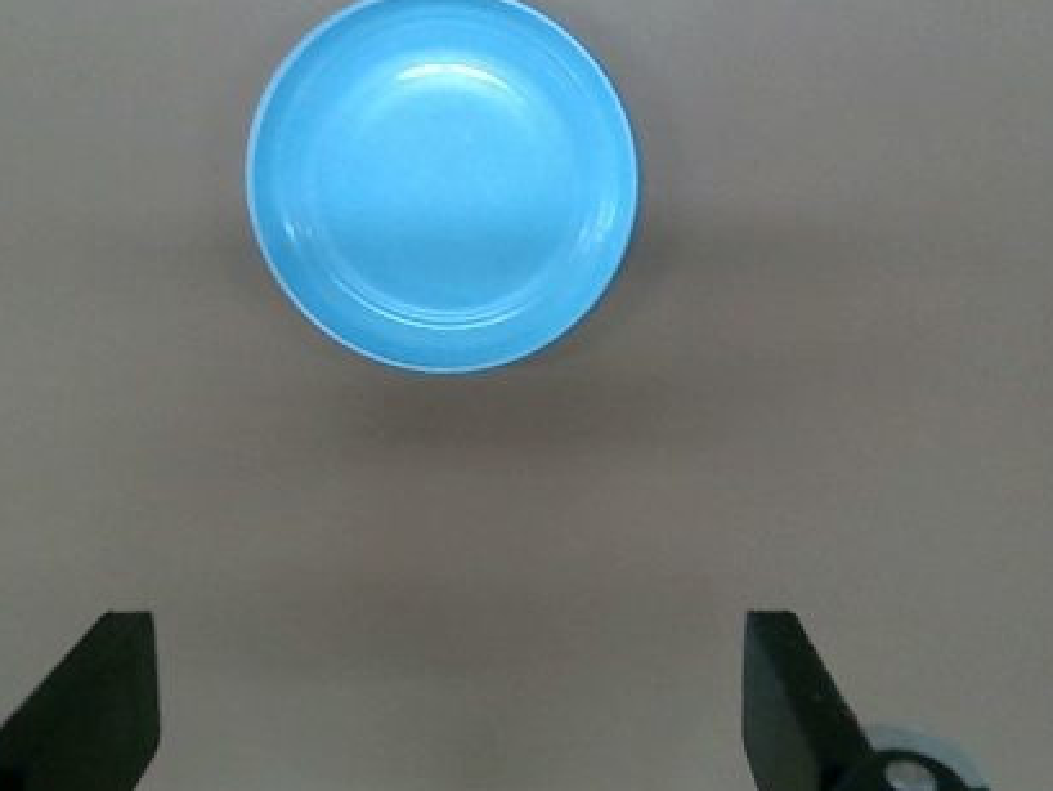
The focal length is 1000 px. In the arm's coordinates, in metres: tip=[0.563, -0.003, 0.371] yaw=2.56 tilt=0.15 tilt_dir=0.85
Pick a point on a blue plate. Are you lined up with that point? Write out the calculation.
Blue plate: pixel (441, 171)
Going straight down, the gripper lands at: (510, 205)
Gap right in the picture ~ -0.036 m
Gap up in the picture ~ 0.019 m
Picture right, in the arm's axes = (cos(yaw), sin(yaw)) = (cos(2.56), sin(2.56)) = (-0.836, 0.549)
Picture up, in the arm's axes = (-sin(yaw), cos(yaw)) = (-0.549, -0.836)
Move = gap right * picture right + gap up * picture up = -0.036 * (-0.836, 0.549) + 0.019 * (-0.549, -0.836) = (0.020, -0.036) m
Goal = tip + move = (0.563, -0.003) + (0.020, -0.036) = (0.583, -0.039) m
Length of the move = sqrt(0.020**2 + (-0.036)**2) = 0.041 m
Lined up (within 0.02 m)? 0.041 >= 0.02, so no
